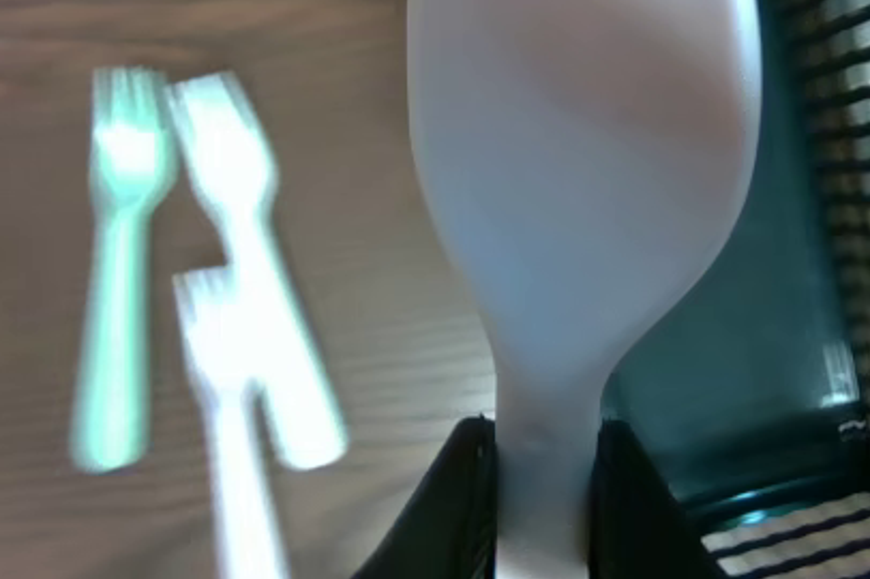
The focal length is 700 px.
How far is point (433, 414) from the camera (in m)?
0.29
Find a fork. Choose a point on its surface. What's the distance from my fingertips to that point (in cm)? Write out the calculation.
Where the fingertips would meet: at (529, 458), depth ≈ 9.5 cm
Fork: at (133, 144), depth ≈ 27.3 cm
Ahead = object depth - fingertip depth = 27.3 - 9.5 = 17.8 cm
Right of the fingertips ≈ -15.8 cm
Down from the fingertips ≈ -6.0 cm
Distance = √(ahead² + right² + down²) = √(17.8² + (-15.8)² + (-6.0)²) = 24.5 cm
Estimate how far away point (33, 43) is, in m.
0.27
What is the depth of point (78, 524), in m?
0.28
